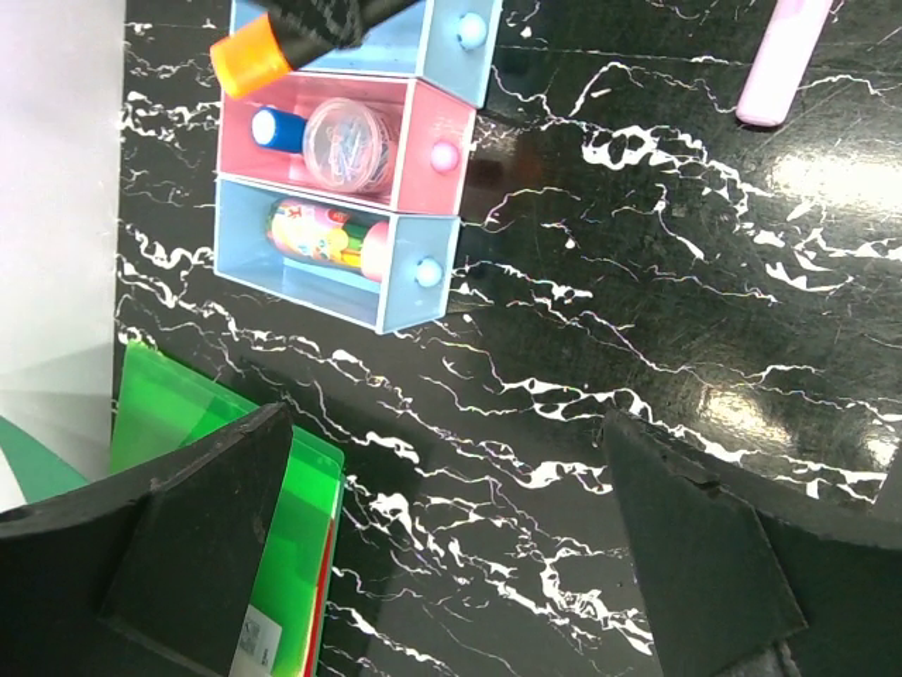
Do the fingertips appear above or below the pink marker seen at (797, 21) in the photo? below
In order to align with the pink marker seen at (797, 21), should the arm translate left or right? right
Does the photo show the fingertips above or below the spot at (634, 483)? above
